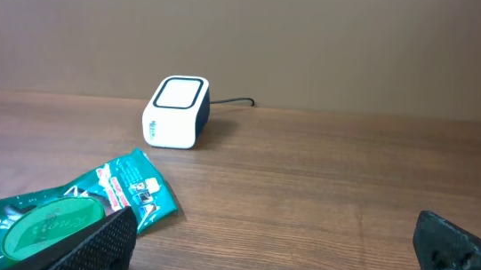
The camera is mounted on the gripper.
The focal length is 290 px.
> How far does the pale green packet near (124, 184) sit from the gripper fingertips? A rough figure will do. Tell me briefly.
33 centimeters, roughly.
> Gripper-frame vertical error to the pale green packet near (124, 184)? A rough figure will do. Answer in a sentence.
The gripper should go 15 centimeters down.
